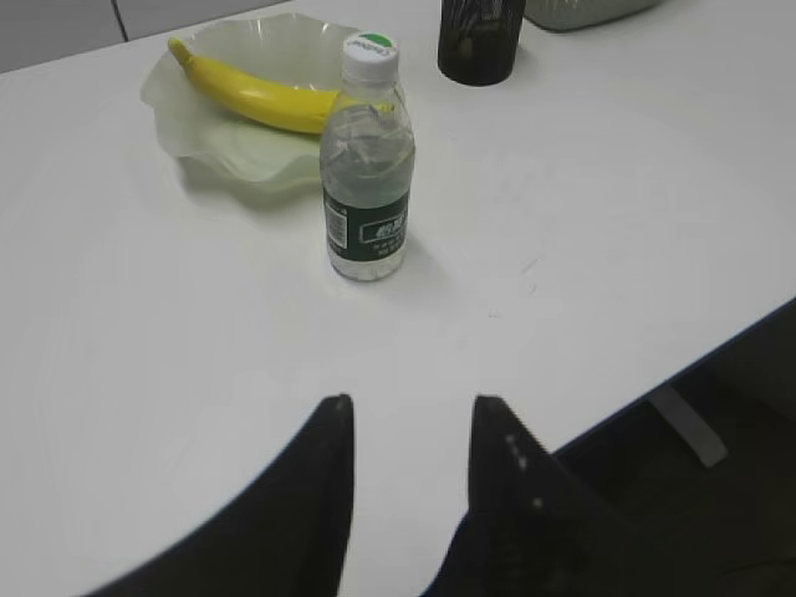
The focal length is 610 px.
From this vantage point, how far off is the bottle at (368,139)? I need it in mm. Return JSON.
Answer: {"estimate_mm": 354}
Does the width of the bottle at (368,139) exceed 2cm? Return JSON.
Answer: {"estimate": true}
